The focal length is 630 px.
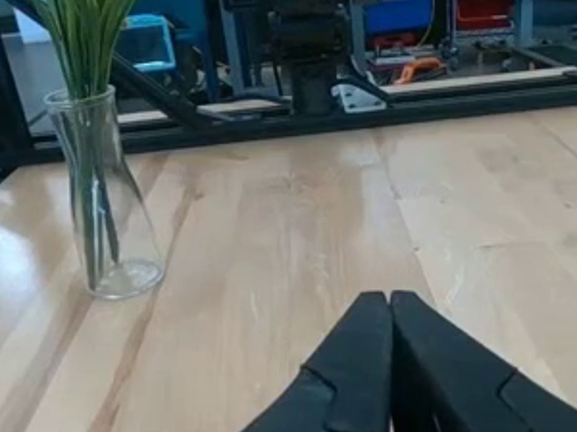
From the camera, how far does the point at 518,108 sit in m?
0.731

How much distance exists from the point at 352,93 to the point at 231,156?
0.186 meters

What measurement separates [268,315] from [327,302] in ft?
0.133

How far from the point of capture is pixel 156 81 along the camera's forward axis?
28.62 inches

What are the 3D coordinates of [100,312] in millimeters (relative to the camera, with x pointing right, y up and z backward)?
(-129, -66, -440)

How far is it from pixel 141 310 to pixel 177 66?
7.639ft

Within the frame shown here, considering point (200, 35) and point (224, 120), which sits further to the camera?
point (200, 35)

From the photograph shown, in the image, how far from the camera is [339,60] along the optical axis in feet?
2.329

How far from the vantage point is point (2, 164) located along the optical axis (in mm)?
741

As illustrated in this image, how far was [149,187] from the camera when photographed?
2.118 feet

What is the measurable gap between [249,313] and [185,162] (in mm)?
325

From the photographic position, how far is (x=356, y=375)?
7.2 centimetres

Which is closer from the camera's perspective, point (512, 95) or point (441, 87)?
point (512, 95)

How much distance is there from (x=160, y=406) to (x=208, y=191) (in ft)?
0.986

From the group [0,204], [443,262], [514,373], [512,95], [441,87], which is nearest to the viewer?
[514,373]

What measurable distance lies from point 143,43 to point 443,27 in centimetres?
225.3

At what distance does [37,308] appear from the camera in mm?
456

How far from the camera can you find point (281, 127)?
29.04 inches

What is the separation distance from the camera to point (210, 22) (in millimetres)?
2595

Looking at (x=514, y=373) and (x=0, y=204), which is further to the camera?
(x=0, y=204)

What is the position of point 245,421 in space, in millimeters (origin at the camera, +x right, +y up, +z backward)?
(-22, -106, -324)

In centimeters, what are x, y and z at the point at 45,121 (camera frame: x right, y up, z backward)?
(-29.9, 11.7, -78.8)

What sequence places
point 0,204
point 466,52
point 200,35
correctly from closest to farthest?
point 0,204 → point 200,35 → point 466,52
